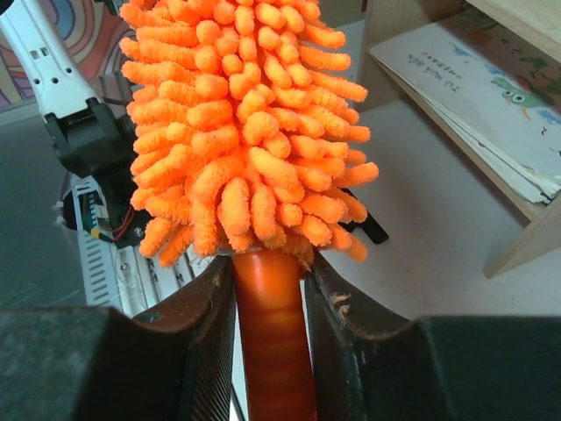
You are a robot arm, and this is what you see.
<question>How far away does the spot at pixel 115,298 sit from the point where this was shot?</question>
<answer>The estimated depth of the spot at pixel 115,298 from the camera is 0.426 meters.</answer>
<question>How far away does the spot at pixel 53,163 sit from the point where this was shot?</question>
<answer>The estimated depth of the spot at pixel 53,163 from the camera is 0.560 meters.</answer>
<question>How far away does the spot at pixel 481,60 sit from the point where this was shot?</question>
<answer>The estimated depth of the spot at pixel 481,60 from the camera is 0.416 meters.</answer>
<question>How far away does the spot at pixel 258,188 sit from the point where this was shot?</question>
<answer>The estimated depth of the spot at pixel 258,188 from the camera is 0.110 meters.</answer>
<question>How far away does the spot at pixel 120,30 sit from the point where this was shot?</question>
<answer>The estimated depth of the spot at pixel 120,30 from the camera is 0.638 meters.</answer>
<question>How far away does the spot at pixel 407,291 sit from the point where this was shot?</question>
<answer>The estimated depth of the spot at pixel 407,291 from the camera is 0.412 meters.</answer>
